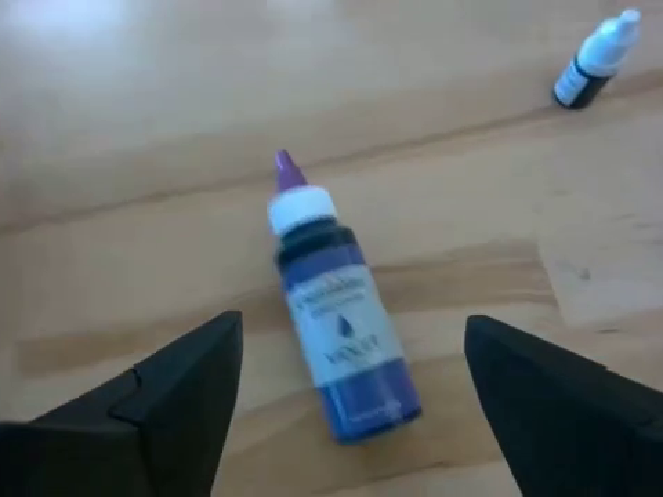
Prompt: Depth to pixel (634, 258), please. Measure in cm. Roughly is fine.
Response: About 22 centimetres.

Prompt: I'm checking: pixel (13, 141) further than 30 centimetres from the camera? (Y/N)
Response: N.

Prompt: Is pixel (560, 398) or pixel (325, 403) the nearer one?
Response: Pixel (560, 398) is closer.

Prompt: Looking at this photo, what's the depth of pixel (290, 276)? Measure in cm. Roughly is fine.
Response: 19 centimetres from the camera.

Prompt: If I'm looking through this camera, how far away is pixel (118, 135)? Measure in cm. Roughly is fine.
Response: About 23 centimetres.

